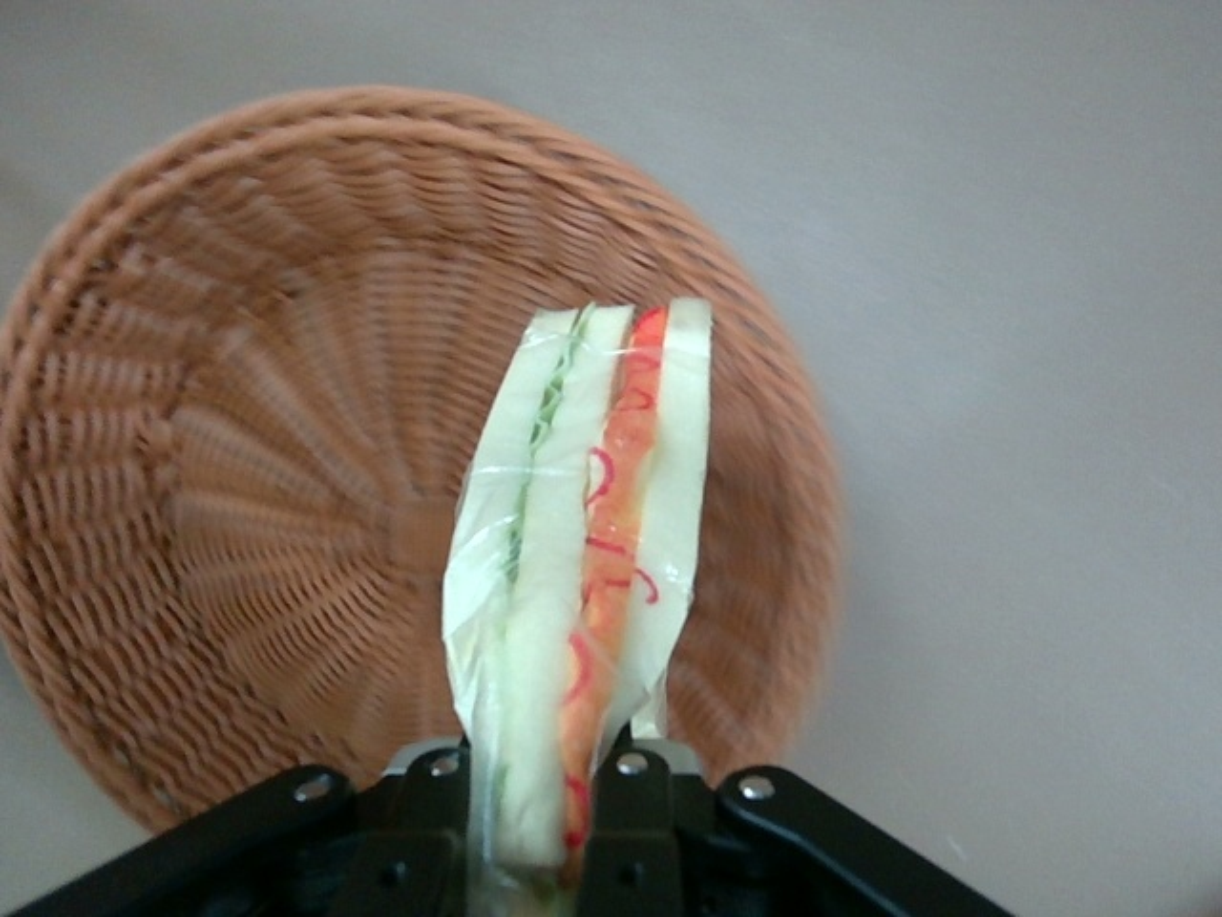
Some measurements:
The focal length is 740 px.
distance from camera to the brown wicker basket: 280 mm
